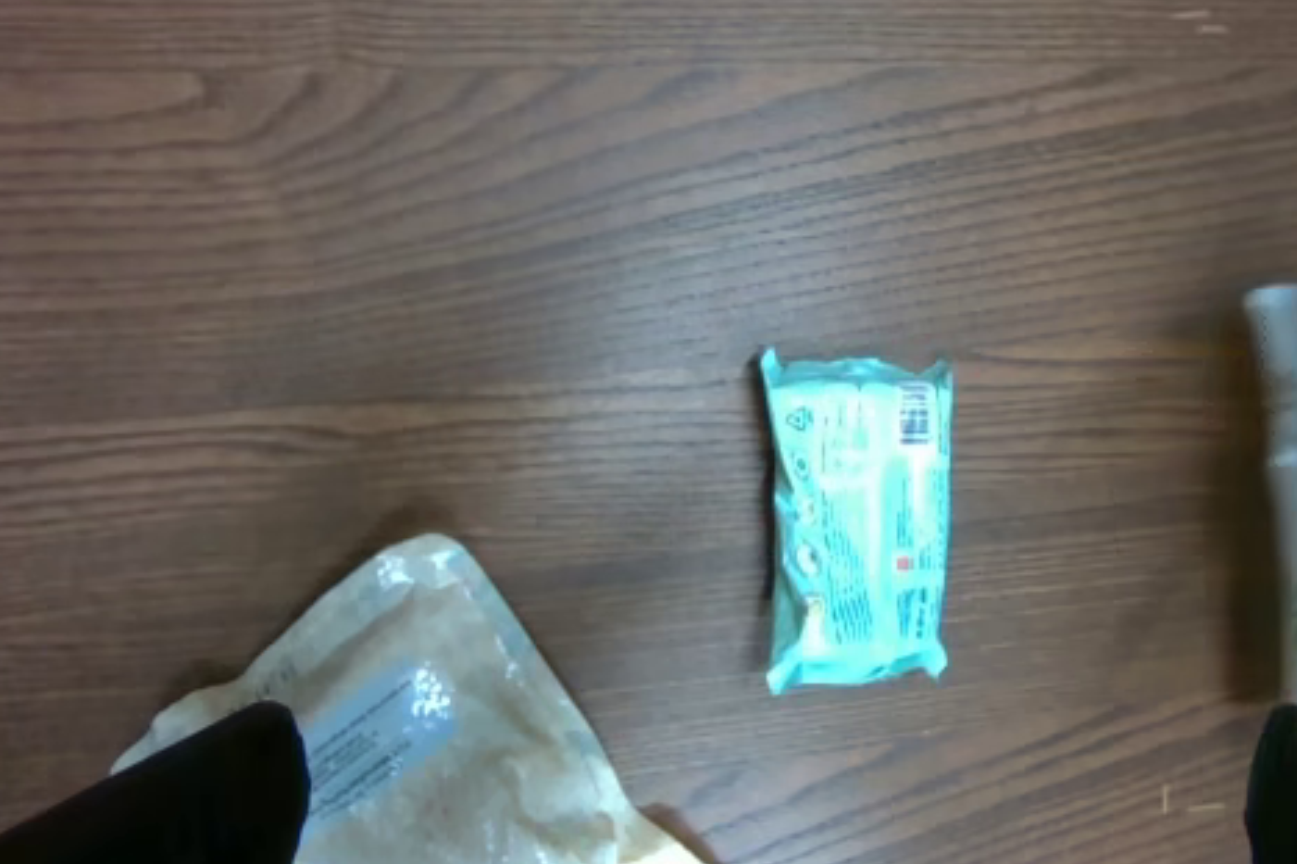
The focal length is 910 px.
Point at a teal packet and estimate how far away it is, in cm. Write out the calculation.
Location: (859, 415)
Endpoints: (856, 360), (864, 682)
Span in the image = sqrt((864 - 856)^2 + (682 - 360)^2) = 322 px
True span: about 12.6 cm
Depth = focal length * true span / span in the image = 910 * 12.6 / 322 = 35.6 cm
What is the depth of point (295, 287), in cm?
32.9
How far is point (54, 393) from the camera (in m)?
0.313
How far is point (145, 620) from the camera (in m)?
0.321
